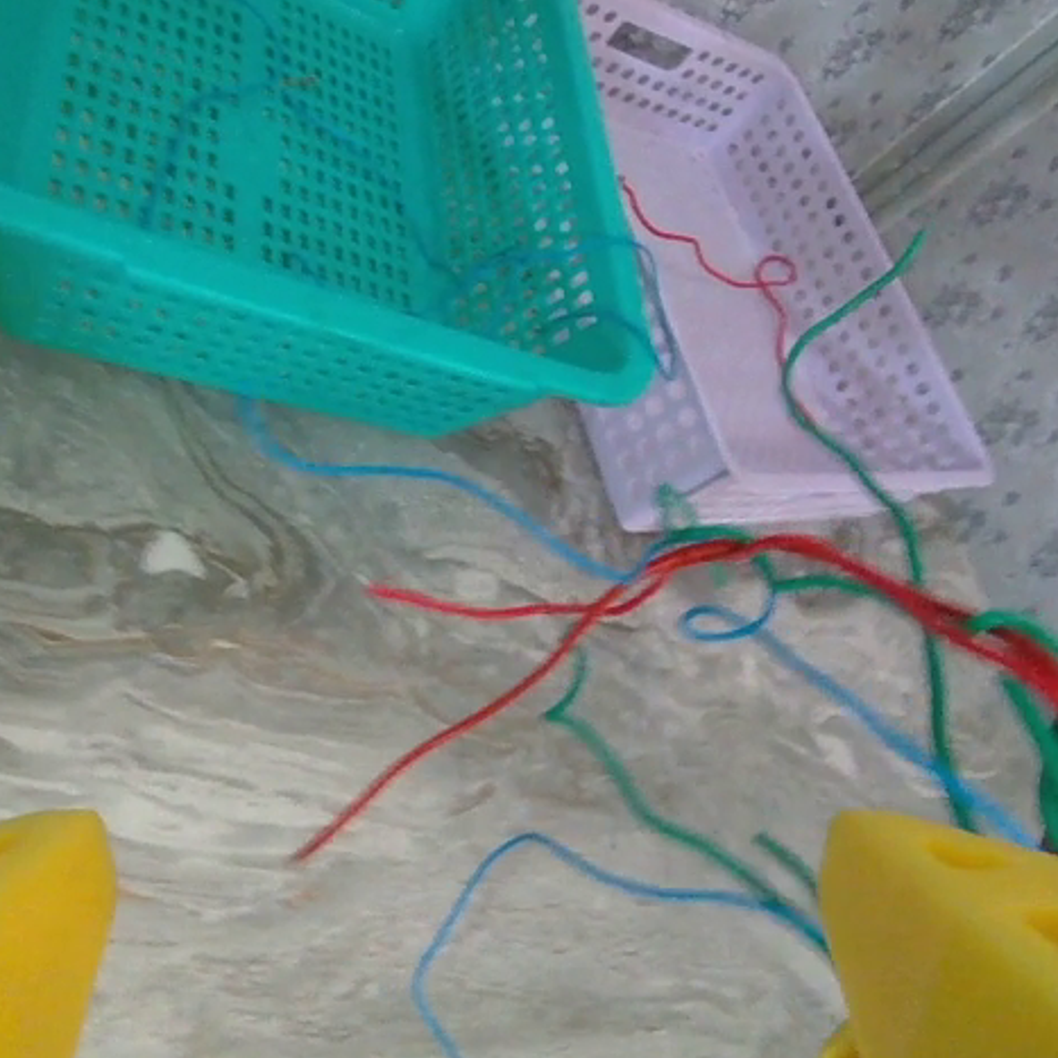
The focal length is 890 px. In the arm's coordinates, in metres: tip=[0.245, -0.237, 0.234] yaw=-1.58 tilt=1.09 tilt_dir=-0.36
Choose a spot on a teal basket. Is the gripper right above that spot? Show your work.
Teal basket: at (313, 195)
Spot straight below the gripper: (50, 980)
Error right in the picture ≈ 0.043 m
Error up in the picture ≈ 0.342 m
Picture right, in the arm's axes = (cos(yaw), sin(yaw)) = (cos(-1.58), sin(-1.58)) = (-0.009, -1.000)
Picture up, in the arm's axes = (-sin(yaw), cos(yaw)) = (1.000, -0.009)
Move = error right * picture right + error up * picture up = 0.043 * (-0.009, -1.000) + 0.342 * (1.000, -0.009) = (0.342, -0.046) m
New position = tip + move = (0.245, -0.237) + (0.342, -0.046) = (0.587, -0.283) m
Distance to move = sqrt(0.342^2 + (-0.046)^2) = 0.345 m
Lined up (within 0.02 m)? 0.345 >= 0.02, so no
